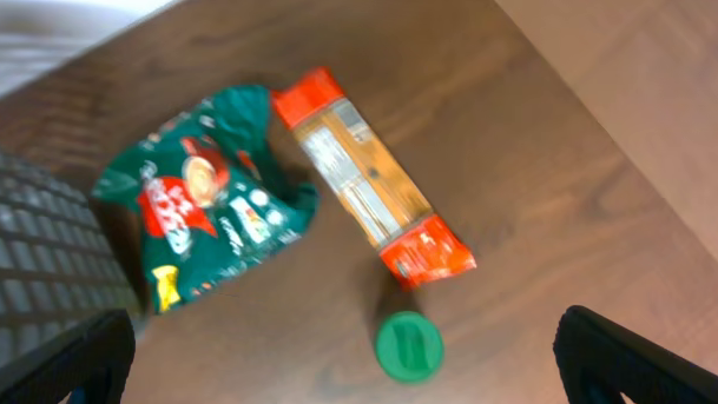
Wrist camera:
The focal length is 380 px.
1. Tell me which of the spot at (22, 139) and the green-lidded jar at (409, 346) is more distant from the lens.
The spot at (22, 139)
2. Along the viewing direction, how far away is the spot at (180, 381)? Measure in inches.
17.3 inches
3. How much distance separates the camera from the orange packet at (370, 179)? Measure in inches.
18.0 inches
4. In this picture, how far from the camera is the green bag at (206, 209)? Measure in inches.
15.7 inches
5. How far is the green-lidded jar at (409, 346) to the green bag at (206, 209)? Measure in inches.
9.8 inches
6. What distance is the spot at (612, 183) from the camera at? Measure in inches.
19.4 inches
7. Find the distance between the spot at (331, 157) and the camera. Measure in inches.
18.3 inches
